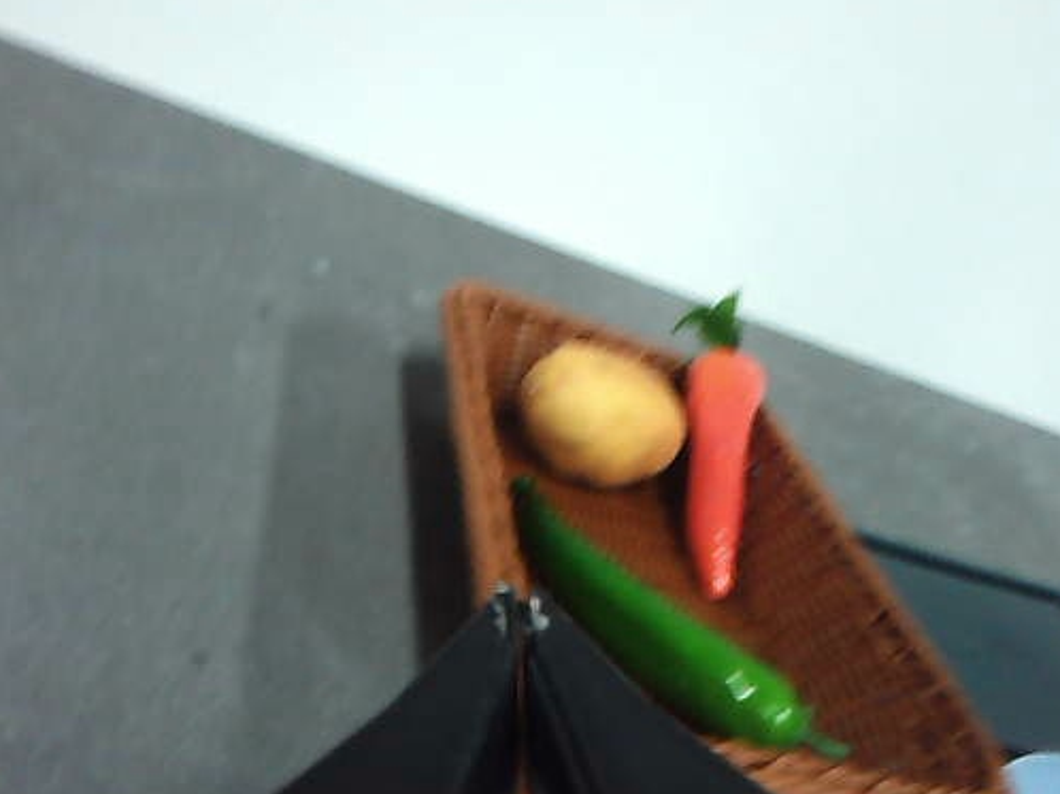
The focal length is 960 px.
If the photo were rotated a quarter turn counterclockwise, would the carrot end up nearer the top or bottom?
top
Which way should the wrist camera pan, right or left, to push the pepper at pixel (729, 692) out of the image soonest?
left
